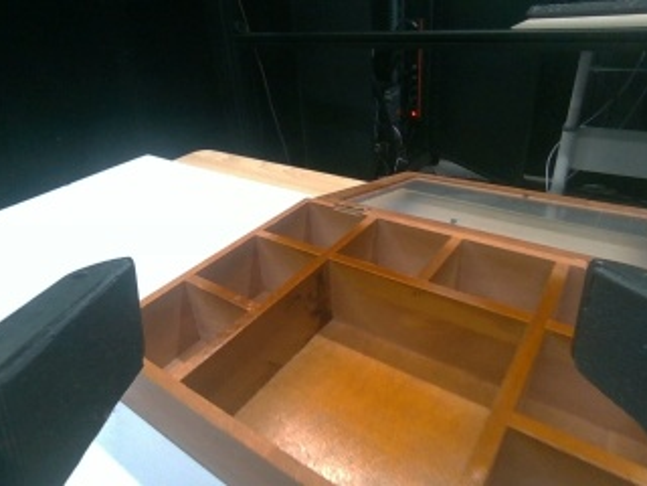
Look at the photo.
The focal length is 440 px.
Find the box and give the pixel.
(405, 345)
